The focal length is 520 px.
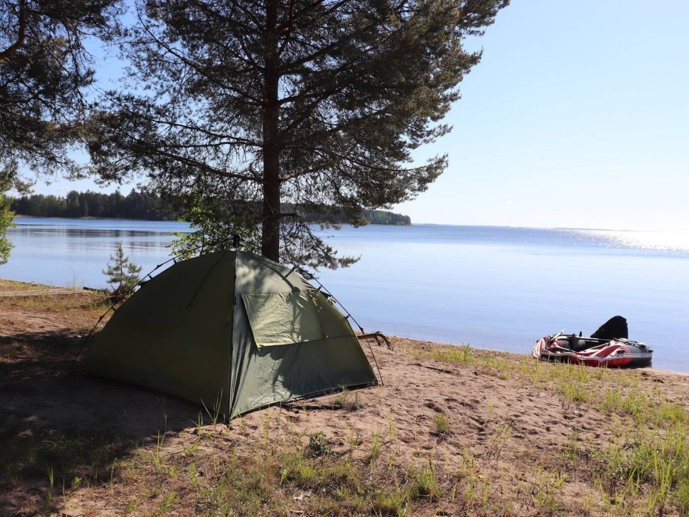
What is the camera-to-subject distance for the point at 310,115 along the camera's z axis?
9.30m

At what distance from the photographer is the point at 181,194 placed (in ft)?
32.4

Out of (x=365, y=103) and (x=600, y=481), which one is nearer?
(x=600, y=481)

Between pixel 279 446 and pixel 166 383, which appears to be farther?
pixel 166 383

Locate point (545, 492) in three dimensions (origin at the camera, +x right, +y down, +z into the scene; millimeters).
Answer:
(1711, 1989, 4410)

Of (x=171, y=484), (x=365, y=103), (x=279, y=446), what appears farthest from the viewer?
(x=365, y=103)

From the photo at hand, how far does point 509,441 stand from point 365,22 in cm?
712

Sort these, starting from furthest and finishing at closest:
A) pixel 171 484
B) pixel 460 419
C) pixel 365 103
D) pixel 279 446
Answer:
pixel 365 103 > pixel 460 419 > pixel 279 446 > pixel 171 484

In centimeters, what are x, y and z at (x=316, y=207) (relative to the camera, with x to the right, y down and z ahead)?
(-57, -102, 1048)

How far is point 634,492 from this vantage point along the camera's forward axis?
4.31 meters

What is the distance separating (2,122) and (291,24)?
5281mm

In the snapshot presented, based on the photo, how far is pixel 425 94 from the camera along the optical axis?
29.7 feet

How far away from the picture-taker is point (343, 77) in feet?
28.9

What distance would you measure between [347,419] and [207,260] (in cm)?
283

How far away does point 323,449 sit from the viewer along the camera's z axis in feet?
16.2

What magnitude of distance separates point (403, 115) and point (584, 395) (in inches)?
207

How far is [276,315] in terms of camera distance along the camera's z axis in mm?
6653

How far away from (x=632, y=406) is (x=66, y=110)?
1033 centimetres

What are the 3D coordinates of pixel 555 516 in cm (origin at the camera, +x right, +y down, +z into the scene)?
(164, 200, 402)

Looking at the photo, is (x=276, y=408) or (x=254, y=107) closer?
(x=276, y=408)

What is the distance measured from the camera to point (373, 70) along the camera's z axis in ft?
28.3

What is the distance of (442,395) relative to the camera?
23.3 feet

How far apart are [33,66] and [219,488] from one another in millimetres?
7644
